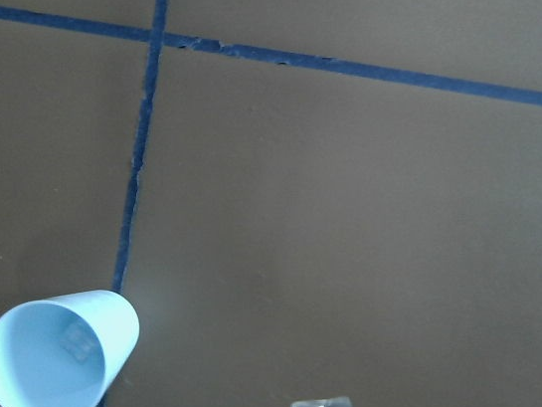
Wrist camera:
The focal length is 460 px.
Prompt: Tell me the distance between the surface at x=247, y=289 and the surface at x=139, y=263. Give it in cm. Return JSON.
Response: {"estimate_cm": 8.5}

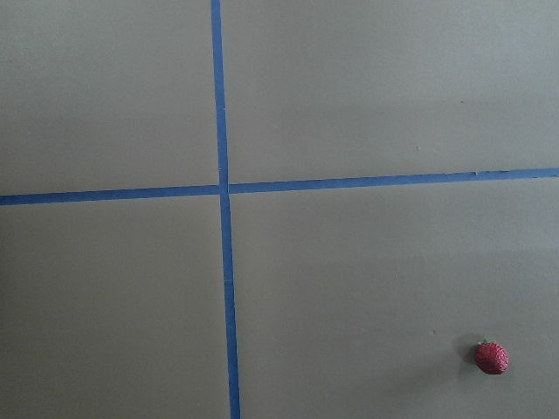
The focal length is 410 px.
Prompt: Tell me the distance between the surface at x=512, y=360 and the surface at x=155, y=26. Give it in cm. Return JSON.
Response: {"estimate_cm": 51.1}

